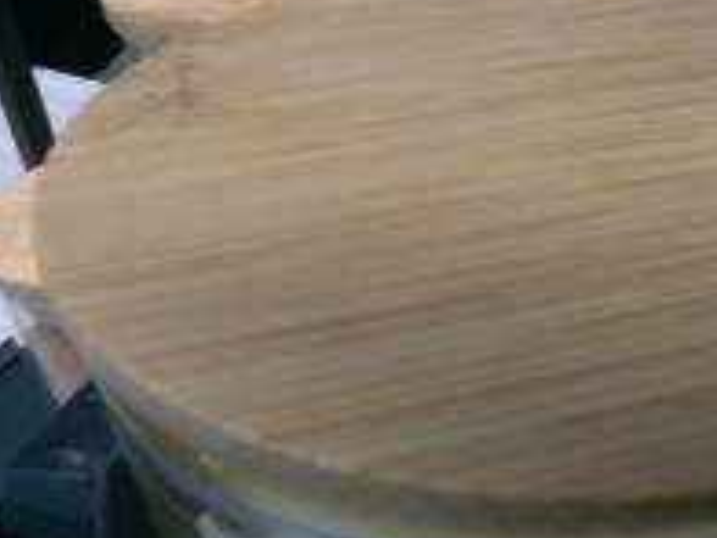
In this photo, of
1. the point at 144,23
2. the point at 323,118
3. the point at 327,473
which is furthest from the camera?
the point at 144,23

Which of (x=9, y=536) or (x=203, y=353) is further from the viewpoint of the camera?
(x=9, y=536)

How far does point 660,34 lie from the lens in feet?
0.249

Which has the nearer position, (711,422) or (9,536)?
(711,422)

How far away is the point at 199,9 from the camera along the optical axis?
5.16 inches

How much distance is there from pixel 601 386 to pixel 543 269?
0.033ft

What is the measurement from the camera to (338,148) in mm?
63

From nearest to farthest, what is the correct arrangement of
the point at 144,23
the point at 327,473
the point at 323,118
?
the point at 327,473, the point at 323,118, the point at 144,23

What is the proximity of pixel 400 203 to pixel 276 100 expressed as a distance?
0.062 feet

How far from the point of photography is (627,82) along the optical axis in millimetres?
69

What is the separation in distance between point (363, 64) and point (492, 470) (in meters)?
0.046

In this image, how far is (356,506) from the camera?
41 millimetres

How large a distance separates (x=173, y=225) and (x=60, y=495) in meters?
0.028

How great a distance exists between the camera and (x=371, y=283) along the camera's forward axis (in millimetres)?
50

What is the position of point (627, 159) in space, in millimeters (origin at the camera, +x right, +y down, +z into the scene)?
(20, -8, 60)

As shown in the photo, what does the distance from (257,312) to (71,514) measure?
0.033 meters

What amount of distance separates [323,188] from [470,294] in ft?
0.050

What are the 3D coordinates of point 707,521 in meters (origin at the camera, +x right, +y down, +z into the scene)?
(0.018, 0.013, 0.038)

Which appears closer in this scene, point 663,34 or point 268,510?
point 268,510

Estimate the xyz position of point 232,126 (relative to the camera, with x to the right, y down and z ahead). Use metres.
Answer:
(-0.010, -0.012, 0.067)

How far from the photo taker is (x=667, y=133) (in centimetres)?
6.2

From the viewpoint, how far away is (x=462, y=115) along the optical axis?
6.6 centimetres

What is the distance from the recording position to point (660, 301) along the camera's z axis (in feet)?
0.156
